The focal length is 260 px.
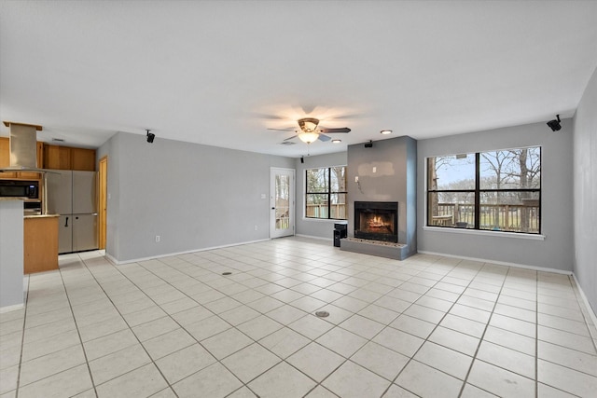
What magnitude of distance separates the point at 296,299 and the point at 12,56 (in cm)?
361

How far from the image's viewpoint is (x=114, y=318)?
2.78 meters

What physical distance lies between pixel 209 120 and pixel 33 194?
4.43 metres

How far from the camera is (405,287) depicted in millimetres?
3645

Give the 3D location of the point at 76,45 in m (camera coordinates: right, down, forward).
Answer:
(-1.79, -1.24, 2.11)

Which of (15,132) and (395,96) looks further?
(15,132)

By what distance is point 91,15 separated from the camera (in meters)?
1.77

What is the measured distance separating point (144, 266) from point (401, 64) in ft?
16.8

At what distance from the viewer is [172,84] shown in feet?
9.43

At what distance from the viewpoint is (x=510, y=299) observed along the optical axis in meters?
3.21

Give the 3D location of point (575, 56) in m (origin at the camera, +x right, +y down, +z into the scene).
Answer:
(2.44, -1.26, 2.31)

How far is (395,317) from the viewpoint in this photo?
2.77 metres

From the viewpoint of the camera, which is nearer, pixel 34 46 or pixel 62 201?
pixel 34 46

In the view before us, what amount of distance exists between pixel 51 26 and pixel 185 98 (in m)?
1.45

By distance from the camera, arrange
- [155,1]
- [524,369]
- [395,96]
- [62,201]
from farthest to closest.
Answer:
[62,201], [395,96], [524,369], [155,1]

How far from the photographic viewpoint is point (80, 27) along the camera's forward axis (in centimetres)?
189

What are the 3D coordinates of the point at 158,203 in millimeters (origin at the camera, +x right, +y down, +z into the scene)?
(-2900, 96, 5410)

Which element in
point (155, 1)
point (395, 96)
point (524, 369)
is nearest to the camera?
point (155, 1)

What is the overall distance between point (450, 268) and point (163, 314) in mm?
4418

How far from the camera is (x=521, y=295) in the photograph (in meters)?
3.35

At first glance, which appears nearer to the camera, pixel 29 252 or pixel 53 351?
pixel 53 351

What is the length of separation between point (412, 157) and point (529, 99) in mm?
2376

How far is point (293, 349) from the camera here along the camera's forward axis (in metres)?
2.20
